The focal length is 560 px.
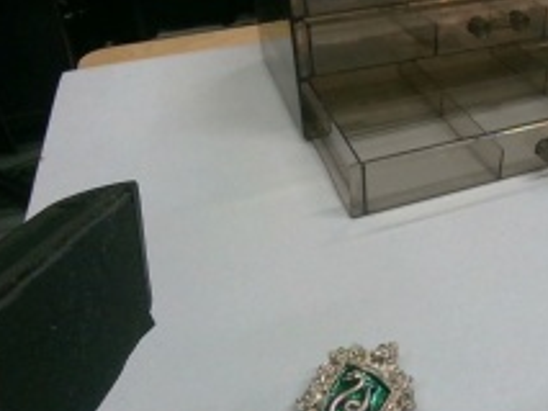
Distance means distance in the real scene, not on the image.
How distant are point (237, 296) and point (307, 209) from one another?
61 mm

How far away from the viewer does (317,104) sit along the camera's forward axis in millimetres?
290

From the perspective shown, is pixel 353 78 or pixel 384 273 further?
pixel 353 78

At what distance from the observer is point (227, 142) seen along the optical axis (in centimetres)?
33.4

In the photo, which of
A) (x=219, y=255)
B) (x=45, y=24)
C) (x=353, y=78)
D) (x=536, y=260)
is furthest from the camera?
(x=45, y=24)

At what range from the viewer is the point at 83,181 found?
1.054 ft

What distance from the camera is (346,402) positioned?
181 millimetres

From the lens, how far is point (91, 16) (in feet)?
5.868

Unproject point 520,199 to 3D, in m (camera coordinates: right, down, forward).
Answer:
(0.120, -0.003, 0.257)

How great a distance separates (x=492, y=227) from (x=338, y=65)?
0.391 feet

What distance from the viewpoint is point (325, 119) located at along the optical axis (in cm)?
28.3

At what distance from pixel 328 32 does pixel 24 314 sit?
247mm

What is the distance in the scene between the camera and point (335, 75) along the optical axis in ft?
1.012

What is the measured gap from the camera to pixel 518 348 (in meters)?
0.193

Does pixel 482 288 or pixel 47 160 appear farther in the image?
pixel 47 160

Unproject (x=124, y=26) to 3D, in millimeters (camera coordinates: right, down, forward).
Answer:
(-447, -549, 1782)

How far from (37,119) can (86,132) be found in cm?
128.2

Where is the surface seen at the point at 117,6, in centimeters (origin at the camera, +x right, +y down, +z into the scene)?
(-46.3, -60.2, 175.6)

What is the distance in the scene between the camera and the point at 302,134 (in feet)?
1.054

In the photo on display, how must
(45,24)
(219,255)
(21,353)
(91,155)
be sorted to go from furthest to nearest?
(45,24) > (91,155) > (219,255) > (21,353)

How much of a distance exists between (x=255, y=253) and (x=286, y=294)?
1.19 inches

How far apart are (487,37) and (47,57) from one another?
4.501 feet

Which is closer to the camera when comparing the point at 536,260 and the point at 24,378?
the point at 24,378
